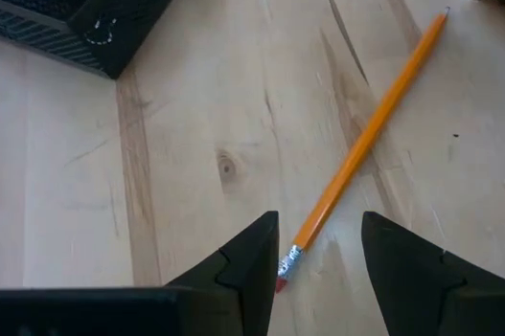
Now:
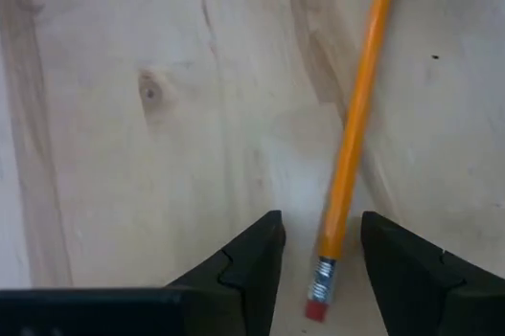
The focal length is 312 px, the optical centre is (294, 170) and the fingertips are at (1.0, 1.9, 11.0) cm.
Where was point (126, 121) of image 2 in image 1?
[208, 190]
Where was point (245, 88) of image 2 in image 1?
[299, 163]
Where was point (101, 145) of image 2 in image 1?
[189, 209]
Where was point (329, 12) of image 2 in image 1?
[366, 100]
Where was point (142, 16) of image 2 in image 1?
[220, 108]
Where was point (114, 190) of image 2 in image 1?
[199, 246]
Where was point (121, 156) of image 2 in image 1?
[204, 218]
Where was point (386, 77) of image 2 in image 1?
[414, 152]
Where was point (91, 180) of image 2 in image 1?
[182, 238]
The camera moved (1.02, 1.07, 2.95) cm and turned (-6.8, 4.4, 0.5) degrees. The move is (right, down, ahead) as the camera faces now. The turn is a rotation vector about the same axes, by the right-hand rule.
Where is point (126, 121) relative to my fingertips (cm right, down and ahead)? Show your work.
In image 1: (208, 190)
Lens distortion: small
Corrected for the turn = (208, 190) rotated by (6.8, -4.4, -0.5) degrees = (182, 154)
Disparity in x = 182 - 126 = 56 px
Pixels from centre = 182 - 294 = -112 px
Depth = (focal length · move right - pixels from centre · move ahead) / disparity = (312 · 1.02 - (-112) · 2.95) / 56 = (318.24 - (-330.4)) / 56 = 648.64 / 56 = 11.6 cm
Right of the camera = (x - centre x) · depth / focal length = (126 - 294) · 11.6 / 312 = -6.2 cm
Down from the camera = (y - centre y) · depth / focal length = (121 - 170) · 11.6 / 312 = -1.8 cm
Offset = (right, down, depth) - fingertips = (-6.2, -1.8, 11.6) - (1.0, 1.9, 11.0) = (-7.2, -3.7, 0.6) cm
Would closing now pinch that exact spot? no
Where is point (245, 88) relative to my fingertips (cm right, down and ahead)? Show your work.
In image 1: (299, 163)
Lens distortion: small
Corrected for the turn = (299, 163) rotated by (6.8, -4.4, -0.5) degrees = (275, 126)
Disparity in y = 126 - 88 = 38 px
Pixels from centre = 126 - 170 = -44 px
Depth = (focal length · move down - pixels from centre · move ahead) / disparity = (312 · 1.07 - (-44) · 2.95) / 38 = (333.84 - (-129.8)) / 38 = 463.64 / 38 = 12.2 cm
Right of the camera = (x - centre x) · depth / focal length = (245 - 294) · 12.2 / 312 = -1.9 cm
Down from the camera = (y - centre y) · depth / focal length = (88 - 170) · 12.2 / 312 = -3.2 cm
Offset = (right, down, depth) - fingertips = (-1.9, -3.2, 12.2) - (1.0, 1.9, 11.0) = (-2.9, -5.1, 1.2) cm
Would closing now pinch that exact spot? no
